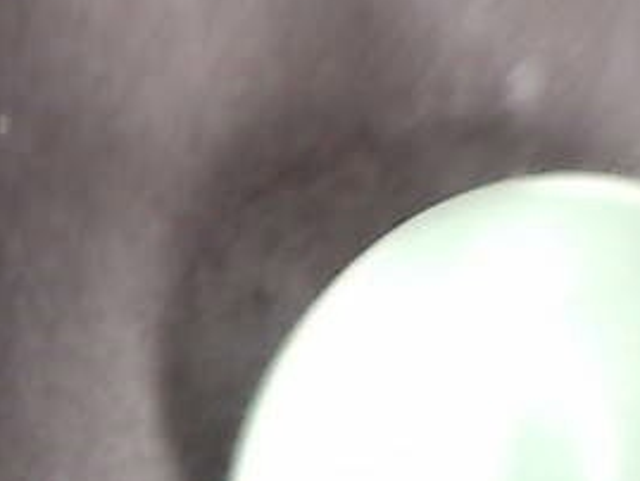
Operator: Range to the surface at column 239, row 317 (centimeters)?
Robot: approx. 23.3cm
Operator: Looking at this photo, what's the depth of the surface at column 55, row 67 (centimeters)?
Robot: approx. 22.7cm
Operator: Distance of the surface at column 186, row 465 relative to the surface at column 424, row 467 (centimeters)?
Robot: approx. 5.3cm
